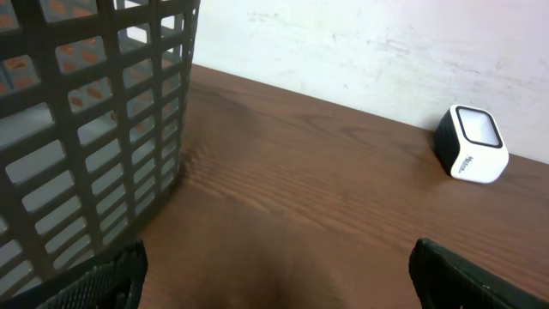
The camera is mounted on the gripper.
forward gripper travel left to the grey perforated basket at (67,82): 2.5 inches.
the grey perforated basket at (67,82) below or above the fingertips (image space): Above.
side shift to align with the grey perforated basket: Left: 4.0 inches.
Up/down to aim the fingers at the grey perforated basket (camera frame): Up.
